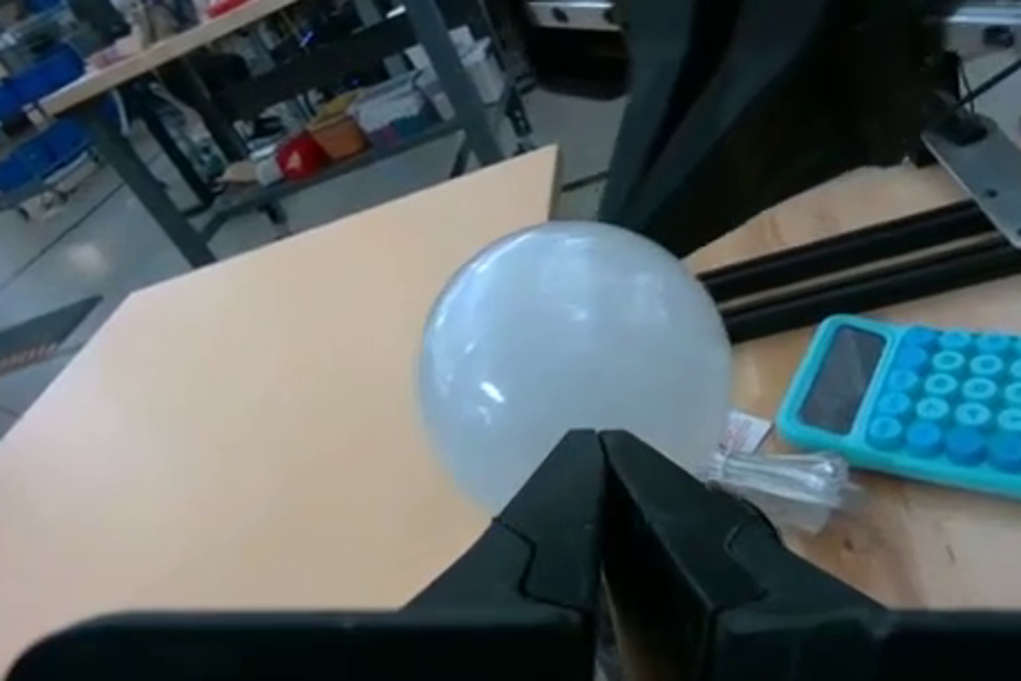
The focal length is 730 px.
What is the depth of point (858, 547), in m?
0.371
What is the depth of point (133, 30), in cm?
237.7
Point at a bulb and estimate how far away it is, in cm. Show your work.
Pixel: (578, 386)
Edges: (418, 387), (724, 329)
Apparent span = √((724 − 418)² + (387 − 329)²) = 311 px
Real span ≈ 5.5 cm
Distance = focal length × real span ÷ apparent span = 730 × 5.5 ÷ 311 = 12.9 cm
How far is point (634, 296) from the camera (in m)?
0.123
